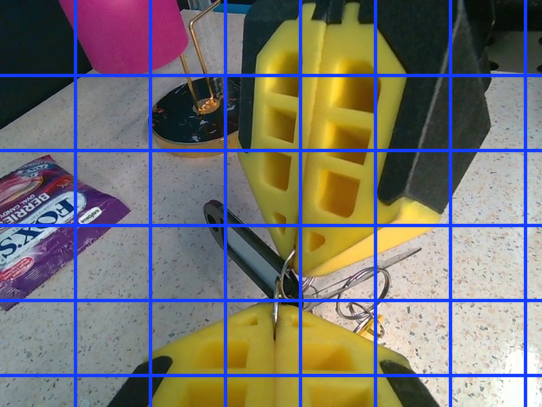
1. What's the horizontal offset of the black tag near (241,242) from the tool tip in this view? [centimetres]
1.1 centimeters left.
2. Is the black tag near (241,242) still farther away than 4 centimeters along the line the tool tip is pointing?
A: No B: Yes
A
